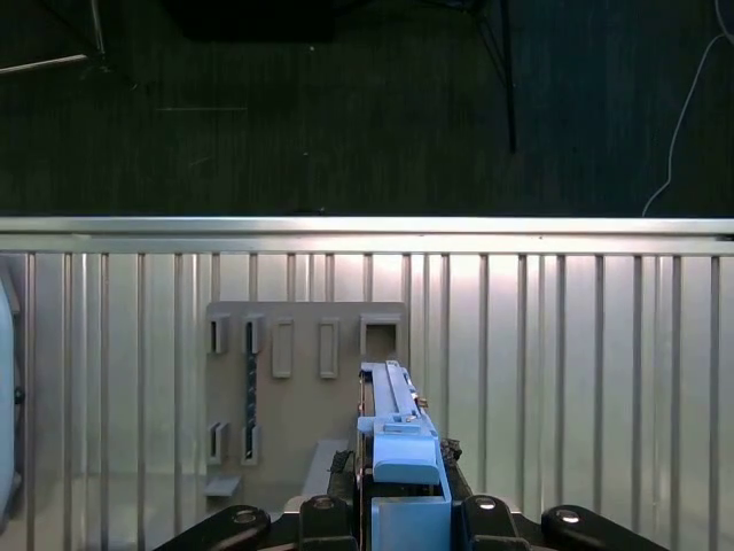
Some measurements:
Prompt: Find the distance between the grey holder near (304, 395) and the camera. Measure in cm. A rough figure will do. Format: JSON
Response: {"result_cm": 46}

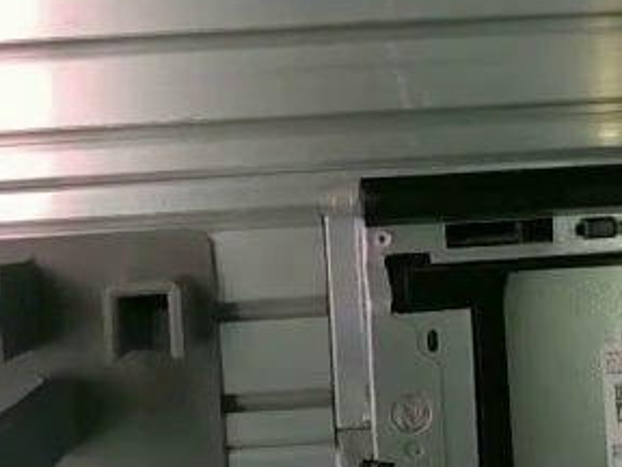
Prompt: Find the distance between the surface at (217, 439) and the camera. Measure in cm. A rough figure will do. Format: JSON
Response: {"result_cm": 37}

